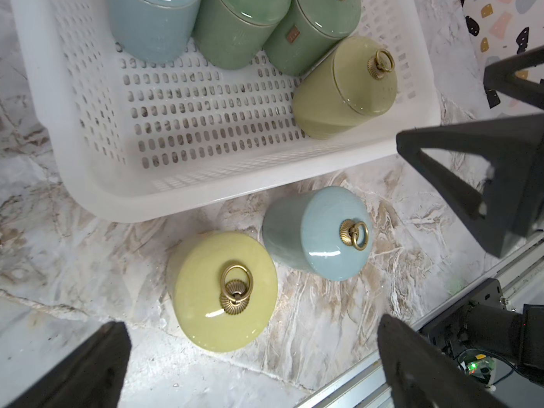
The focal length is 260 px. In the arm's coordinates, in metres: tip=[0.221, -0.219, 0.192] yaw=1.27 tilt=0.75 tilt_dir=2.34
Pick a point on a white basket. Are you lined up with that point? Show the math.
White basket: pixel (171, 137)
Going straight down, the gripper lands at: (200, 287)
Offset right in the picture ≈ -0.014 m
Offset up in the picture ≈ 0.122 m
Picture right, in the arm's axes = (cos(yaw), sin(yaw)) = (cos(1.27), sin(1.27)) = (0.296, 0.955)
Picture up, in the arm's axes = (-sin(yaw), cos(yaw)) = (-0.955, 0.296)
Move = offset right * picture right + offset up * picture up = -0.014 * (0.296, 0.955) + 0.122 * (-0.955, 0.296) = (-0.121, 0.023) m
Goal = tip + move = (0.221, -0.219) + (-0.121, 0.023) = (0.100, -0.196) m
Length of the move = sqrt((-0.121)^2 + 0.023^2) = 0.123 m
Lined up (within 0.02 m)? 0.123 >= 0.02, so no
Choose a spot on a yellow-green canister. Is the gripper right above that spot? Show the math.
Yellow-green canister: pixel (347, 92)
Going straight down, the gripper lands at: (200, 287)
Offset right in the picture ≈ 0.132 m
Offset up in the picture ≈ 0.154 m
Picture right, in the arm's axes = (cos(yaw), sin(yaw)) = (cos(1.27), sin(1.27)) = (0.296, 0.955)
Picture up, in the arm's axes = (-sin(yaw), cos(yaw)) = (-0.955, 0.296)
Move = offset right * picture right + offset up * picture up = 0.132 * (0.296, 0.955) + 0.154 * (-0.955, 0.296) = (-0.108, 0.172) m
Goal = tip + move = (0.221, -0.219) + (-0.108, 0.172) = (0.113, -0.047) m
Length of the move = sqrt((-0.108)^2 + 0.172^2) = 0.203 m
Lined up (within 0.02 m)? 0.203 >= 0.02, so no
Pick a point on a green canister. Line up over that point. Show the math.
Green canister: pixel (321, 19)
Going straight down, the gripper lands at: (200, 287)
Offset right in the picture ≈ 0.106 m
Offset up in the picture ≈ 0.218 m
Picture right, in the arm's axes = (cos(yaw), sin(yaw)) = (cos(1.27), sin(1.27)) = (0.296, 0.955)
Picture up, in the arm's axes = (-sin(yaw), cos(yaw)) = (-0.955, 0.296)
Move = offset right * picture right + offset up * picture up = 0.106 * (0.296, 0.955) + 0.218 * (-0.955, 0.296) = (-0.177, 0.166) m
Goal = tip + move = (0.221, -0.219) + (-0.177, 0.166) = (0.044, -0.053) m
Length of the move = sqrt((-0.177)^2 + 0.166^2) = 0.243 m
Lined up already (within 0.02 m)? 0.243 >= 0.02, so no
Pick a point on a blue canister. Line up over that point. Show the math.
Blue canister: pixel (318, 234)
Going straight down, the gripper lands at: (200, 287)
Offset right in the picture ≈ 0.099 m
Offset up in the picture ≈ 0.031 m
Picture right, in the arm's axes = (cos(yaw), sin(yaw)) = (cos(1.27), sin(1.27)) = (0.296, 0.955)
Picture up, in the arm's axes = (-sin(yaw), cos(yaw)) = (-0.955, 0.296)
Move = offset right * picture right + offset up * picture up = 0.099 * (0.296, 0.955) + 0.031 * (-0.955, 0.296) = (0.000, 0.104) m
Goal = tip + move = (0.221, -0.219) + (0.000, 0.104) = (0.221, -0.115) m
Length of the move = sqrt(0.000^2 + 0.104^2) = 0.104 m
Lined up already (within 0.02 m)? 0.104 >= 0.02, so no
